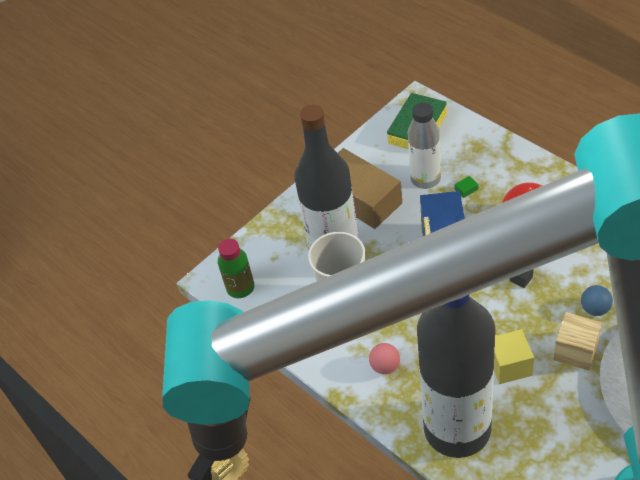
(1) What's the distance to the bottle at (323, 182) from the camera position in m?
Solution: Roughly 1.33 metres.
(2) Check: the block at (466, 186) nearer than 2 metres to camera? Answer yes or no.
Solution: Yes.
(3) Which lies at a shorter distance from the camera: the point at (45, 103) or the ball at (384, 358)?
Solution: I'd say the ball at (384, 358).
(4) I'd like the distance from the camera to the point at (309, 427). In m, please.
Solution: Roughly 2.34 metres from the viewpoint.
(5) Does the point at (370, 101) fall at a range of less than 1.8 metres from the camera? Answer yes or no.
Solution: No.
